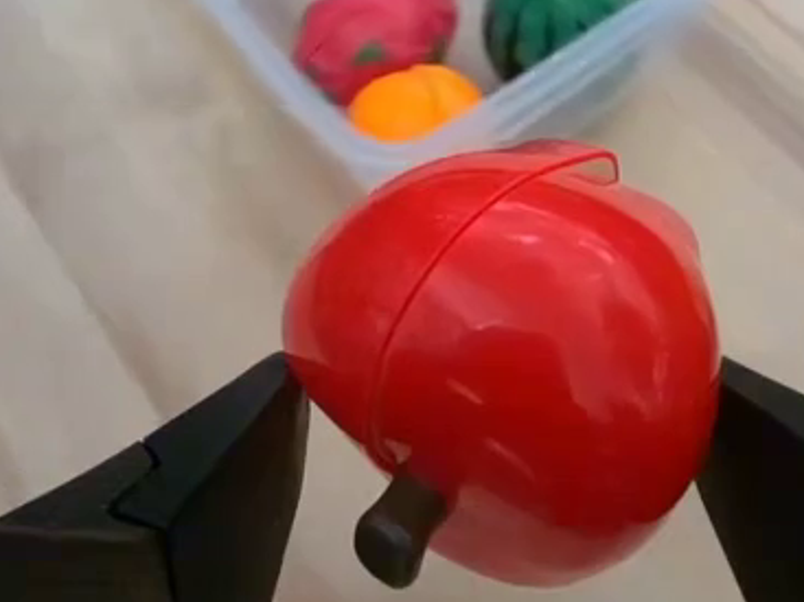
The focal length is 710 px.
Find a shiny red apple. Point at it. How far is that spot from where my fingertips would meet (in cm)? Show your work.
Where the fingertips would meet: at (514, 381), depth ≈ 10.9 cm
Shiny red apple: at (502, 360), depth ≈ 7.6 cm
Ahead = object depth − fingertip depth = 7.6 − 10.9 = -3.3 cm
Right of the fingertips ≈ -0.4 cm
Down from the fingertips ≈ -0.8 cm
Straight-line distance = √(ahead² + right² + down²) = √((-3.3)² + (-0.4)² + (-0.8)²) = 3.4 cm
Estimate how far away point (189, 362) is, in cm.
25.4
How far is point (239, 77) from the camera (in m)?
0.31
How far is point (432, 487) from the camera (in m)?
0.08
